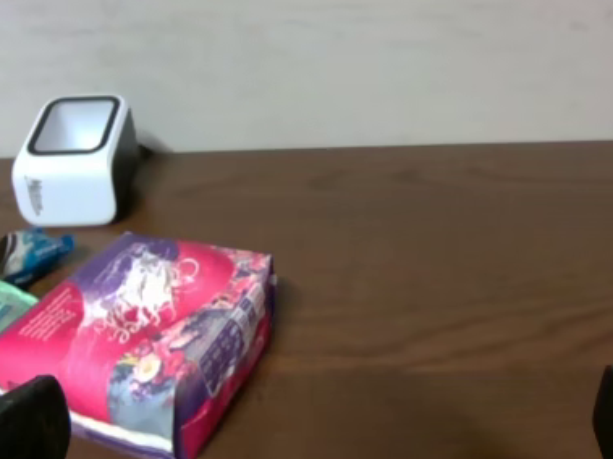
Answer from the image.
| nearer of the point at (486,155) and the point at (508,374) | the point at (508,374) |
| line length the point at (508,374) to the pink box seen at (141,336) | 210 millimetres |
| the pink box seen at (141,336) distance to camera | 275 millimetres |
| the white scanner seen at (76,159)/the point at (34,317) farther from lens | the white scanner seen at (76,159) |
